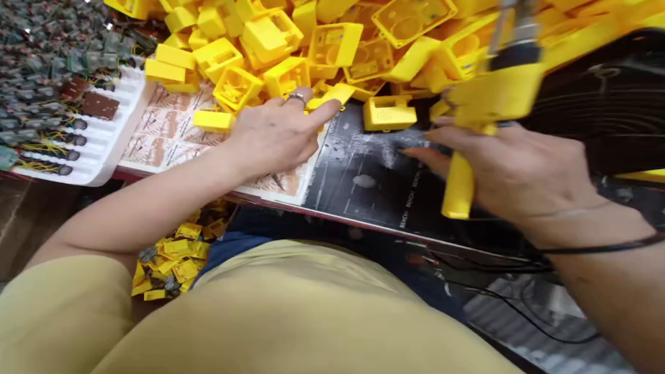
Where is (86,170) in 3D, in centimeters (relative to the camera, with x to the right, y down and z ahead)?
(-29.0, -2.3, 20.1)

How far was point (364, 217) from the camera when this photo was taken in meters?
0.284

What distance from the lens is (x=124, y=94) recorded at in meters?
0.222

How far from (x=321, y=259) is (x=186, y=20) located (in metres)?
0.407

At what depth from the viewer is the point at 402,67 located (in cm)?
24.5

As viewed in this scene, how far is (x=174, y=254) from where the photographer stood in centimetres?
38.4

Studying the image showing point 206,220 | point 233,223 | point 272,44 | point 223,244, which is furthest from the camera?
point 206,220

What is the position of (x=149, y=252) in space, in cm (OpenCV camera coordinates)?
(-33.5, 17.1, 36.6)

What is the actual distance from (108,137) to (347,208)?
0.303 metres

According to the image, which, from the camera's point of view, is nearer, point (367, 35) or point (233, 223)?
point (367, 35)

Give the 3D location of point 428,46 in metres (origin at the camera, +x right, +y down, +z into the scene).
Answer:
(0.077, -0.162, 0.240)

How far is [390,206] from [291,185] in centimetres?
10.7

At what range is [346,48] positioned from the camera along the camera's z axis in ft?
0.744

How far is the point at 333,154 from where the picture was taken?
286 mm

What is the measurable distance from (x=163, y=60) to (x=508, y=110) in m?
0.296

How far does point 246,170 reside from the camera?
0.648 ft

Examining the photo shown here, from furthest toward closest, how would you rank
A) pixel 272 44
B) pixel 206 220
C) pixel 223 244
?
pixel 206 220
pixel 223 244
pixel 272 44

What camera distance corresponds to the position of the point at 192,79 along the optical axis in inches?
9.78

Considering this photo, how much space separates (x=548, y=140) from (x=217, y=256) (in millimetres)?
428

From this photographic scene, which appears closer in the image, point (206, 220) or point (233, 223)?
point (233, 223)

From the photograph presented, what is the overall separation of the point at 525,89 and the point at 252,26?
0.214 metres

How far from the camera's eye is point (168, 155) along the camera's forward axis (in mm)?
244

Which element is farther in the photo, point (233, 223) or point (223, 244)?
point (233, 223)
